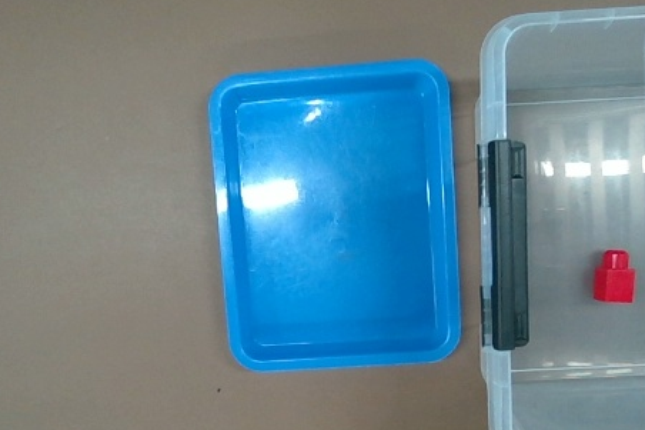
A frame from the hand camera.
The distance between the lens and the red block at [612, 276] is 24 in.
